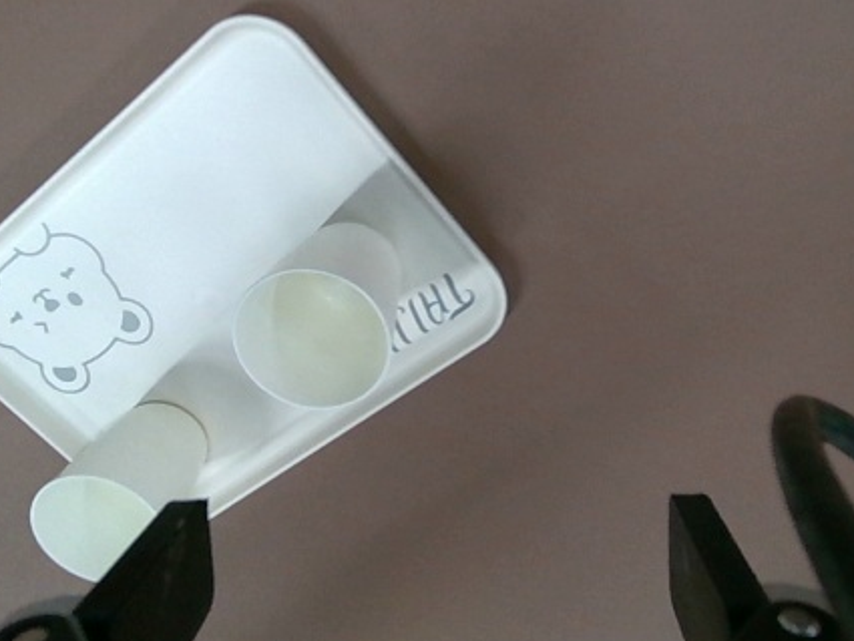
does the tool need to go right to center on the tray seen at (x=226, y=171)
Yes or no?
No.
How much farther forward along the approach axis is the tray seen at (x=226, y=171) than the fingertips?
About 26.5 cm, forward only.
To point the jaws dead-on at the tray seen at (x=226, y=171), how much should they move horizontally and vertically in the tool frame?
Shift 12.9 cm left and 5.8 cm up.
